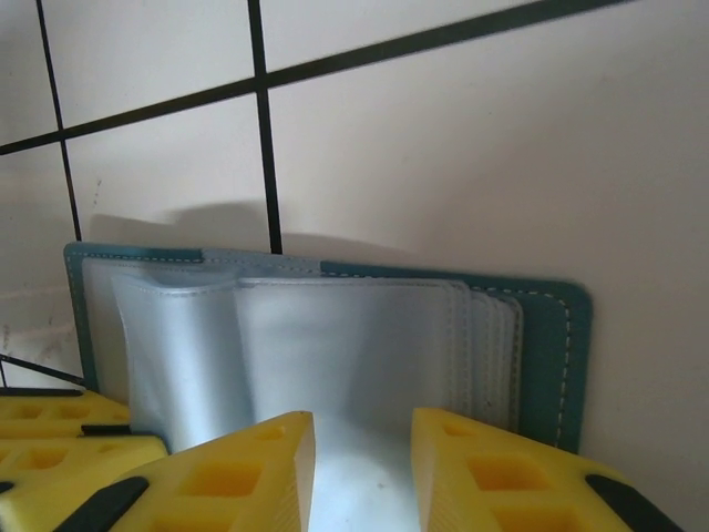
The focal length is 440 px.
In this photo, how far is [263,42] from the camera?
0.347 feet

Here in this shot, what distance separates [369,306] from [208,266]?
51 millimetres

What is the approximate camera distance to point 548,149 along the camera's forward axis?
0.255ft

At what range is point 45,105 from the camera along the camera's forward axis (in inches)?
6.37

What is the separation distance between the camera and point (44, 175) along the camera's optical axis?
0.172m

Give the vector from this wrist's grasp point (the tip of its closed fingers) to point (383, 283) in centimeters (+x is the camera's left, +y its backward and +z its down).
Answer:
(-0.4, -0.2, -3.2)

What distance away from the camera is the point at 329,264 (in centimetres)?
10.4

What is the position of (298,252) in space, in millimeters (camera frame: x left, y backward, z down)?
(14, -112, -5)

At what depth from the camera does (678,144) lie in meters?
0.068

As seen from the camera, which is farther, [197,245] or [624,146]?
[197,245]

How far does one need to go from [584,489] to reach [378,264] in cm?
5.8

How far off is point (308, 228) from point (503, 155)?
0.049 m

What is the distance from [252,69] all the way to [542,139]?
72mm

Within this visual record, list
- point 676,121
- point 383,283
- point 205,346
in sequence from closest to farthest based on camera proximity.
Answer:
point 676,121 < point 383,283 < point 205,346

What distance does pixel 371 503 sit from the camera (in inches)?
4.17

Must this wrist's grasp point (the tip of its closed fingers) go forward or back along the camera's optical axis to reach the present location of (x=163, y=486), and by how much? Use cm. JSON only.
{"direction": "back", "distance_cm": 3.1}

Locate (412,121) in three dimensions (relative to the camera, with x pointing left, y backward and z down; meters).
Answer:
(-0.012, -0.090, -0.031)

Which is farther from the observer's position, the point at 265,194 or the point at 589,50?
the point at 265,194

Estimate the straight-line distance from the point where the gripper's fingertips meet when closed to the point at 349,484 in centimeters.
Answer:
2.2

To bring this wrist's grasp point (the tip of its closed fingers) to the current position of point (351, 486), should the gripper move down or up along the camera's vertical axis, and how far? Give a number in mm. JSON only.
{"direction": "down", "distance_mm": 18}

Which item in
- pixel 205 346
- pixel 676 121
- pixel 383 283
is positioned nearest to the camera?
pixel 676 121

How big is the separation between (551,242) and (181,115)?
4.13 inches

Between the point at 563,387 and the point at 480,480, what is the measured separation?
24 mm

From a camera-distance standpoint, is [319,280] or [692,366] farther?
[319,280]

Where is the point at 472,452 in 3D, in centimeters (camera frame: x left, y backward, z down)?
(-1.9, -7.0, 2.9)

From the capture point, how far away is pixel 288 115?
4.17 inches

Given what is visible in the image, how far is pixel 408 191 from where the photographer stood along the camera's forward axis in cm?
9.3
